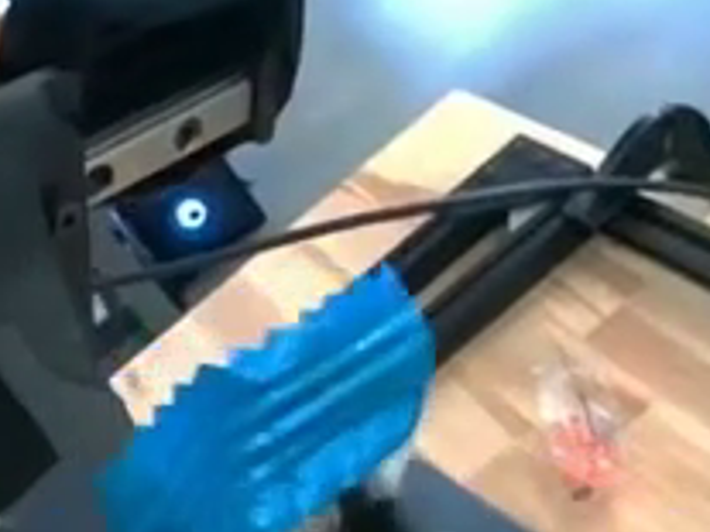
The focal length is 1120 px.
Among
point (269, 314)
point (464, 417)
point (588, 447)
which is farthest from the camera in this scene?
point (269, 314)

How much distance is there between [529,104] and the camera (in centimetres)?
220.6

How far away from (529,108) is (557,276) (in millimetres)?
1668

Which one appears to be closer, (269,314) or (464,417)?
(464,417)

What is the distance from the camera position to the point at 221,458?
7.5cm

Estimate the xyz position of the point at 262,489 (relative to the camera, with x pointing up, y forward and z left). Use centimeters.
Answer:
(-1.5, 7.6, 0.6)

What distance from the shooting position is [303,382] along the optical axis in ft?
0.251

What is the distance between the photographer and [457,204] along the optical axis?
614 mm

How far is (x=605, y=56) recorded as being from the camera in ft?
7.250

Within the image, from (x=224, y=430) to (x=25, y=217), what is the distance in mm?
79

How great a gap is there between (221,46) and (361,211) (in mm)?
509

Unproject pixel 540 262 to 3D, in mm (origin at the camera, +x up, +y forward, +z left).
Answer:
(1, 579, -89)

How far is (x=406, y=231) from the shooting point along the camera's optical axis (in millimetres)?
659

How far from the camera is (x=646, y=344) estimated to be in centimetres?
52.3

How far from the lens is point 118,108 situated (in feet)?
0.600

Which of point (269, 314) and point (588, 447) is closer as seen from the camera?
point (588, 447)

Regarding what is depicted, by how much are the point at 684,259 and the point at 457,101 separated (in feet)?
0.769

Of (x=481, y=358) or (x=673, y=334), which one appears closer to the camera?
(x=673, y=334)

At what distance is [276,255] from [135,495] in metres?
0.631

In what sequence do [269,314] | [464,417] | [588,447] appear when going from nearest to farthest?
[588,447] < [464,417] < [269,314]

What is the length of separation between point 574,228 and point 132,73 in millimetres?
423

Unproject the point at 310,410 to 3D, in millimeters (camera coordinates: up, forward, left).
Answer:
(-10, 77, 3)

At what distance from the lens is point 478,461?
0.520 metres
